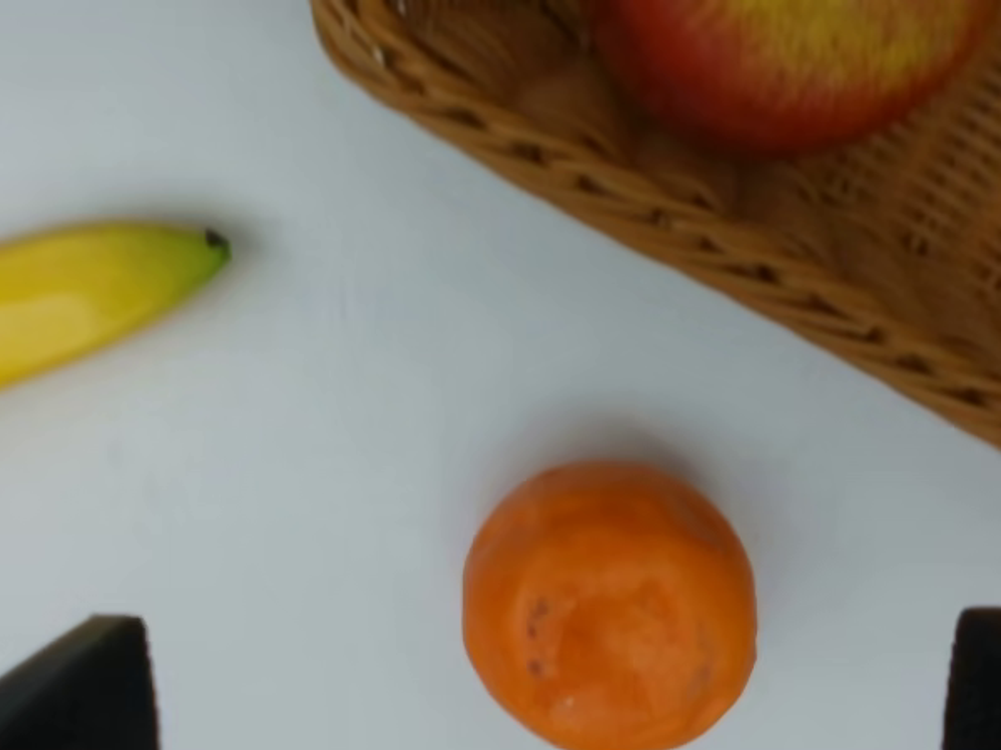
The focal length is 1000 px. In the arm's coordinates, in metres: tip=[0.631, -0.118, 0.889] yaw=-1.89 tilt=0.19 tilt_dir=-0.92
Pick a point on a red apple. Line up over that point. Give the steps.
Red apple: pixel (747, 76)
Where the gripper would land: (482, 394)
Offset right in the image: about 0.043 m
Offset up in the image: about 0.073 m
Image right, in the arm's axes = (cos(yaw), sin(yaw)) = (cos(-1.89), sin(-1.89)) = (-0.314, -0.949)
Image up, in the arm's axes = (-sin(yaw), cos(yaw)) = (0.949, -0.314)
Move = offset right * image right + offset up * image up = 0.043 * (-0.314, -0.949) + 0.073 * (0.949, -0.314) = (0.056, -0.064) m
Target = tip + move = (0.631, -0.118) + (0.056, -0.064) = (0.687, -0.182) m
Length of the move = sqrt(0.056^2 + (-0.064)^2) = 0.085 m
Lined up before moving (within 0.02 m)? 0.085 >= 0.02, so no
